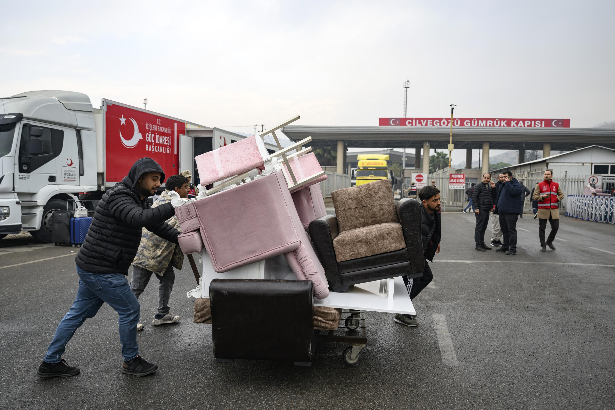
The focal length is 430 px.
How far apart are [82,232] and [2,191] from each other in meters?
1.82

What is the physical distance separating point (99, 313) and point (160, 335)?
114 centimetres

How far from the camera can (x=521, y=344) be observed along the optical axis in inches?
161

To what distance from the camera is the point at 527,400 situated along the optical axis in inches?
118

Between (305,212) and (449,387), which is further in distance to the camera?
(305,212)

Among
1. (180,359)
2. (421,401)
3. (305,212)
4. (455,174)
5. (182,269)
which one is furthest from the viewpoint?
(455,174)

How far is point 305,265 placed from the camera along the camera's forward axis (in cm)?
335

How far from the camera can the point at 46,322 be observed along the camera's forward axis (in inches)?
182

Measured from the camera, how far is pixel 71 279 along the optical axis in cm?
666

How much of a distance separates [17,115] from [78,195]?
8.49 feet

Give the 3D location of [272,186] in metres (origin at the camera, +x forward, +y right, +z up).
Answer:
(3.32, -0.27, 0.14)

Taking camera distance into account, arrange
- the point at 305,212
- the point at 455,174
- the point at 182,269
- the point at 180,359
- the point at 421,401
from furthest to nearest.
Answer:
the point at 455,174 → the point at 182,269 → the point at 305,212 → the point at 180,359 → the point at 421,401

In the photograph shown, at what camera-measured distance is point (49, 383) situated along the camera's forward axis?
10.6 ft

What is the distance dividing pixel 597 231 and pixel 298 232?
15.2m

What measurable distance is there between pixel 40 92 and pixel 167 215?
391 inches

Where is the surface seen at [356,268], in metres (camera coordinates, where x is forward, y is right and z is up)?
(3.76, 0.43, -0.56)

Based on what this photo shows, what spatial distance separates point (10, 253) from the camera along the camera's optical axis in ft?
29.7

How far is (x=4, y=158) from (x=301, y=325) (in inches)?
356

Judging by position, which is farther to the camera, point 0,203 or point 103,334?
point 0,203

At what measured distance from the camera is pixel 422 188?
14.7ft

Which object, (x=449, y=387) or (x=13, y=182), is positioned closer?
(x=449, y=387)

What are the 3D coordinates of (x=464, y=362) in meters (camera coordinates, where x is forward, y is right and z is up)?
(3.66, 1.35, -1.36)

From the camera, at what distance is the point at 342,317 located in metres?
4.52
